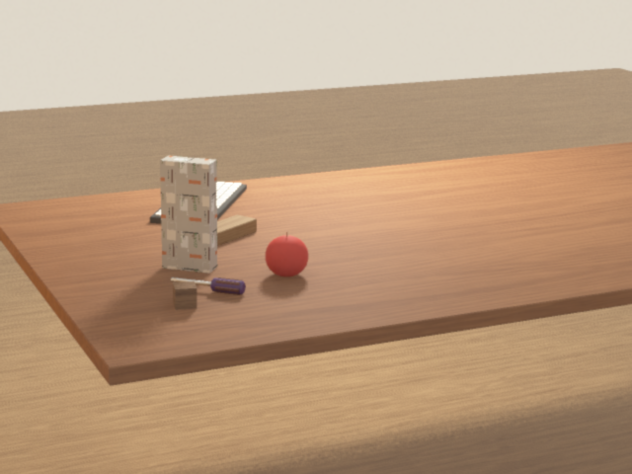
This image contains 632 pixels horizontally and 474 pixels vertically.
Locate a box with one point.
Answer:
(189, 213)

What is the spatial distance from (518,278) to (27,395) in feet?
5.116

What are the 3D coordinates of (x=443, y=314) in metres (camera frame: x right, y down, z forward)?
(0.213, 0.129, 2.225)

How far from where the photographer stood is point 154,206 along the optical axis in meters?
2.833

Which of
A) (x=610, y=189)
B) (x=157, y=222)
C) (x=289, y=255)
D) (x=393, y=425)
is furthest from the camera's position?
(x=393, y=425)

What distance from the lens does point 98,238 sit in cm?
261.0

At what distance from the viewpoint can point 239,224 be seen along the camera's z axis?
2.619 metres

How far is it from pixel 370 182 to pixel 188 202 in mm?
760

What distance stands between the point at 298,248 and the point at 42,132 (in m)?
4.269

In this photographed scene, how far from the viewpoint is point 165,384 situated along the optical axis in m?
3.528

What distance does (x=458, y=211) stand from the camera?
2.828m

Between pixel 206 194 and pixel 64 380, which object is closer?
pixel 206 194

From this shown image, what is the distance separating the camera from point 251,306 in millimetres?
2249

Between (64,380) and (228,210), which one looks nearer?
(228,210)

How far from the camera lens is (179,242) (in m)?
2.414

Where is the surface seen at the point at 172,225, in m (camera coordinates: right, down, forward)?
(-0.259, -0.020, 2.408)

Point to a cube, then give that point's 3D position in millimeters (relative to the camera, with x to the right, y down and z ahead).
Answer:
(185, 295), at (-218, 98, 2225)

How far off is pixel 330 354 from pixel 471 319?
1.541 meters

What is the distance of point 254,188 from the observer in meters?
2.992
